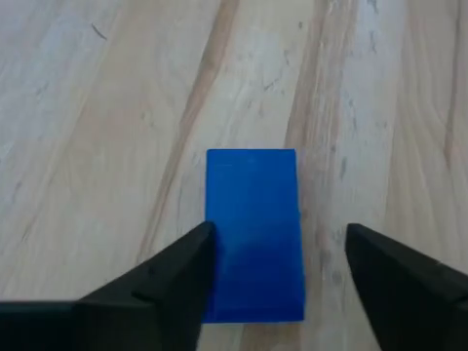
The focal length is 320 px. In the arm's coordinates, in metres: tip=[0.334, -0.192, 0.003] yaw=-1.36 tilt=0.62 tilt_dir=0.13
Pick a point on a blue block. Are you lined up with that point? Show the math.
Blue block: pixel (254, 234)
Where the gripper would land if lowered straight down: (279, 233)
Error right in the image ≈ -0.009 m
Error up in the image ≈ -0.001 m
Image right, in the arm's axes = (cos(yaw), sin(yaw)) = (cos(-1.36), sin(-1.36)) = (0.209, -0.978)
Image up, in the arm's axes = (-sin(yaw), cos(yaw)) = (0.978, 0.209)
Move = error right × image right + error up × image up = -0.009 × (0.209, -0.978) + (-0.001) × (0.978, 0.209) = (-0.003, 0.009) m
Target = tip + move = (0.334, -0.192) + (-0.003, 0.009) = (0.331, -0.183) m
Distance to move = √((-0.003)² + 0.009²) = 0.009 m
Lined up (within 0.02 m)? 0.009 < 0.02, so yes
